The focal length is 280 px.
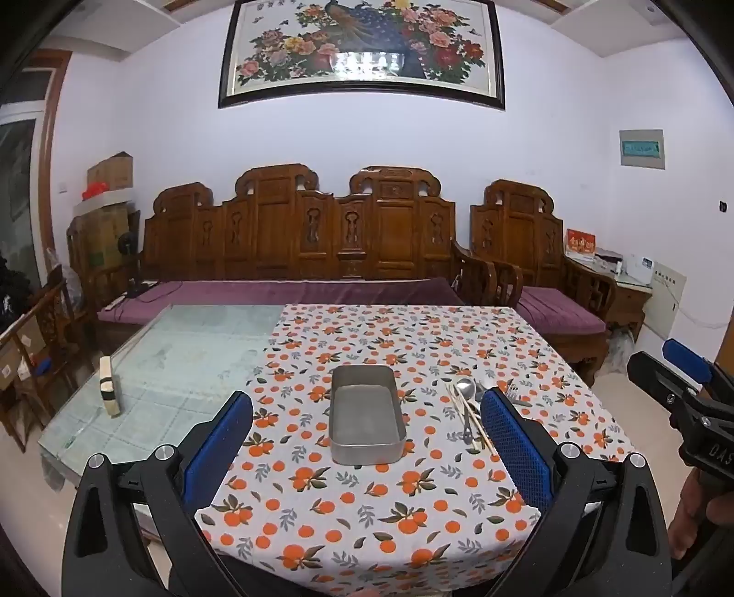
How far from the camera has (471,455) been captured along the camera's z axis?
41.6cm

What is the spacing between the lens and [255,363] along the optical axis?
65.6 cm

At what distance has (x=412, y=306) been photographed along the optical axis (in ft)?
3.194

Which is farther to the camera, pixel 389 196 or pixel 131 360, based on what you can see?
pixel 389 196

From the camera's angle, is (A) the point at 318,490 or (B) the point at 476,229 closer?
(A) the point at 318,490

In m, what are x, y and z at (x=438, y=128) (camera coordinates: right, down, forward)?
(0.423, -1.081, 1.372)

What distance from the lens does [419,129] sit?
1.380 metres

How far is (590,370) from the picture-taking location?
1.183m

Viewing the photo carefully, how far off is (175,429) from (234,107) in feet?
5.941

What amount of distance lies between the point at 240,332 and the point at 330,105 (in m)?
1.386

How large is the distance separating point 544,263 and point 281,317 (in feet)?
5.297

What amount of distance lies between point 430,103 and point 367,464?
69.81 inches

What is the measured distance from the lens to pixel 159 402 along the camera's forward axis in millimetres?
489

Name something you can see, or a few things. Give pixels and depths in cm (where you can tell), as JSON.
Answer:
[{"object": "metal tray", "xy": [367, 413], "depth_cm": 51.6}, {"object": "small pale block", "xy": [109, 385]}, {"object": "orange-print cloth", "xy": [390, 505], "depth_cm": 33.8}, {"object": "counter", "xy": [192, 367], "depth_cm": 62.1}]

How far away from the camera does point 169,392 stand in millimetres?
525

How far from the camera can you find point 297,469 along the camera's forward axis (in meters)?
0.392

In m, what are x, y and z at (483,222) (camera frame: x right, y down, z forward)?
(0.705, -0.540, 1.535)

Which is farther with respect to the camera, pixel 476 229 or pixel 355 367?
pixel 476 229
